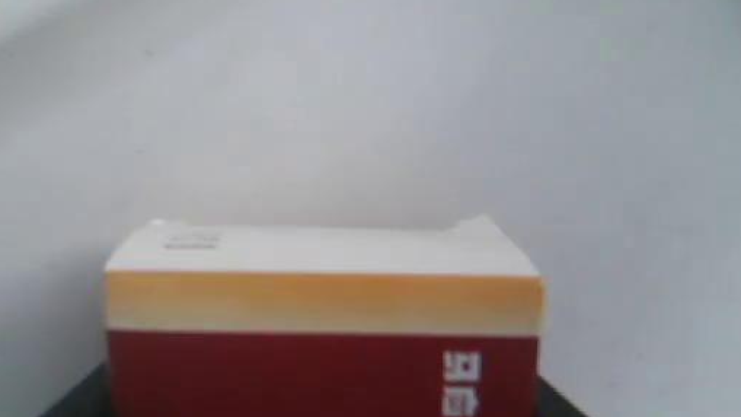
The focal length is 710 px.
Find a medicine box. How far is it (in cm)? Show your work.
Pixel: (321, 401)
Opposite edges: (114, 407), (532, 407)
Span in the image = 532 - 114 = 418 px
Real span ~ 5.5 cm
Depth = focal length * real span / span in the image = 710 * 5.5 / 418 = 9.3 cm
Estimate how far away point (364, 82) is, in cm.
13.3
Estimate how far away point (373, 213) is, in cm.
13.6
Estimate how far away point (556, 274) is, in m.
0.143
